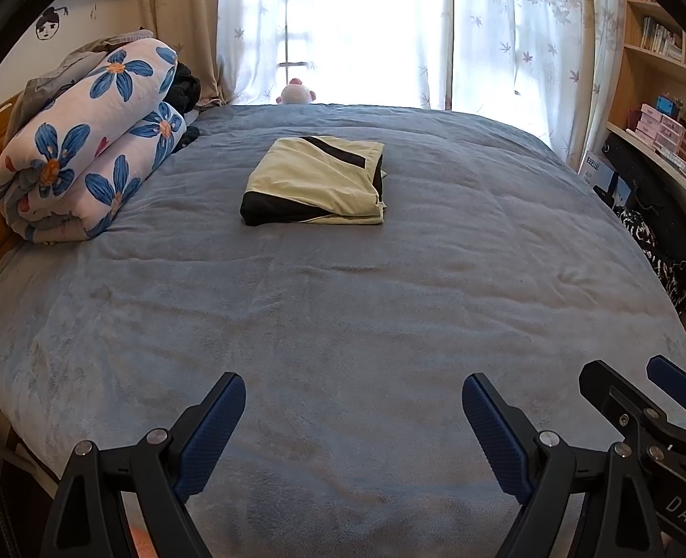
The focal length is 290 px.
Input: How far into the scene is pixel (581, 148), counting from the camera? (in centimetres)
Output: 100.3
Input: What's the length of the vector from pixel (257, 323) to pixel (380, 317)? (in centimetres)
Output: 15.9
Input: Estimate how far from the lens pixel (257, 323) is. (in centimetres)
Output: 36.5
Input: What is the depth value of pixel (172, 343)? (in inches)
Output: 13.3
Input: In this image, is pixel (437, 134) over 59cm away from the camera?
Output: yep
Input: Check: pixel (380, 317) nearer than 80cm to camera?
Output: yep
